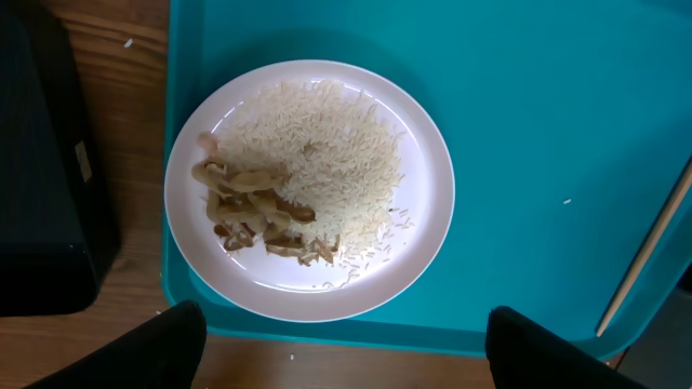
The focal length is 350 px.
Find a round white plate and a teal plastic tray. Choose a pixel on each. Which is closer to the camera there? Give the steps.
Round white plate: pixel (289, 292), depth ≈ 26.9 cm
Teal plastic tray: pixel (548, 81), depth ≈ 22.8 cm
Comparison: 22.8 < 26.9
Closer to the camera: teal plastic tray
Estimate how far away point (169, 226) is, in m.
0.221
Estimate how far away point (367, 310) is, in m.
0.266
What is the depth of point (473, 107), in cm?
23.0
